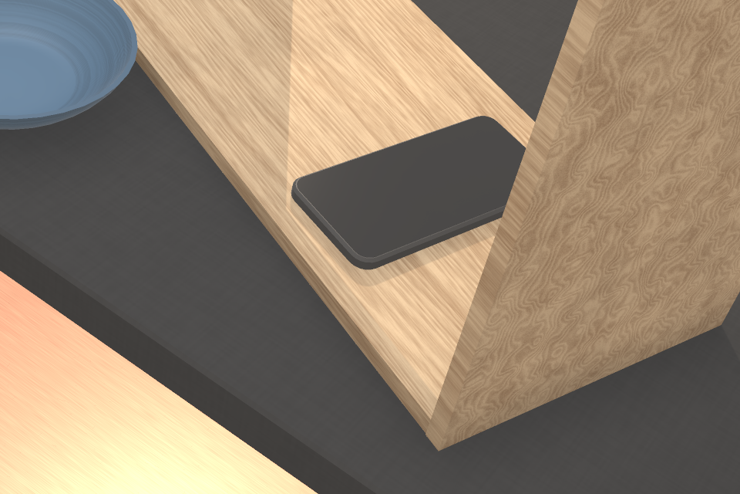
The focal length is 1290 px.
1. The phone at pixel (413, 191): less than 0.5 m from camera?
no
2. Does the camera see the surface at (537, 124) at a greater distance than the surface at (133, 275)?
no
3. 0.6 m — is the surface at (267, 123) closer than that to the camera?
no
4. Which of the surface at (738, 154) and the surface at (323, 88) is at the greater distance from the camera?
surface at (323, 88)
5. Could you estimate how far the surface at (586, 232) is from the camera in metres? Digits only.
0.523
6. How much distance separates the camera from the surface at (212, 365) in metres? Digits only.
0.597
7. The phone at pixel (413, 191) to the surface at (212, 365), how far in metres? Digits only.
0.153
